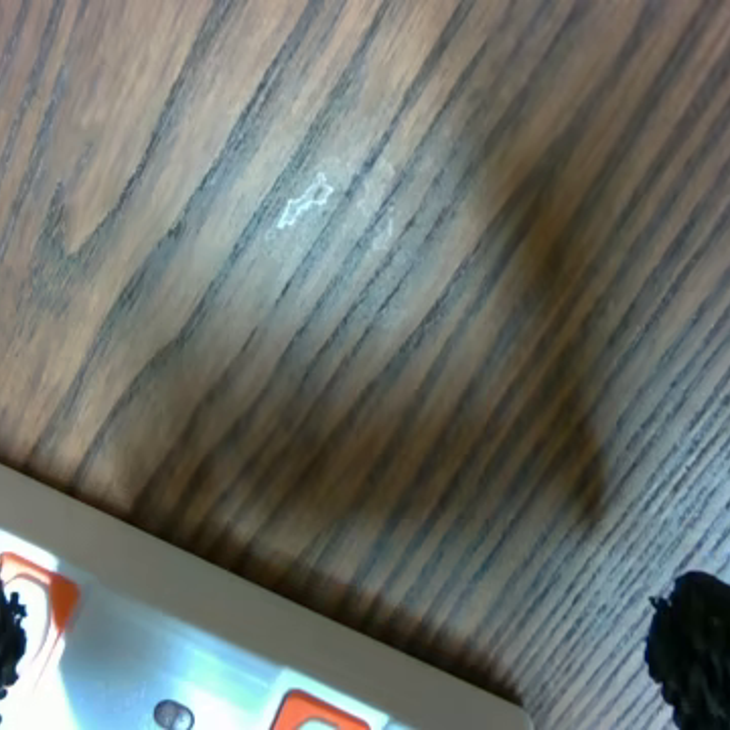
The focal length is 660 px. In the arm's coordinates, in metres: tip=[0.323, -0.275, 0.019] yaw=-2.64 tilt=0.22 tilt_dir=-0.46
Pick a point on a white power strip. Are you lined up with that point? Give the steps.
White power strip: at (169, 647)
Where the gripper would land: (369, 518)
Error right in the picture: about -0.031 m
Error up in the picture: about -0.015 m
Picture right, in the arm's axes = (cos(yaw), sin(yaw)) = (cos(-2.64), sin(-2.64)) = (-0.877, -0.481)
Picture up, in the arm's axes = (-sin(yaw), cos(yaw)) = (0.481, -0.877)
Move = error right * picture right + error up * picture up = -0.031 * (-0.877, -0.481) + (-0.015) * (0.481, -0.877) = (0.020, 0.028) m
New position = tip + move = (0.323, -0.275) + (0.020, 0.028) = (0.343, -0.247) m
Distance to move = sqrt(0.020^2 + 0.028^2) = 0.034 m
Lined up (within 0.02 m)? 0.034 >= 0.02, so no
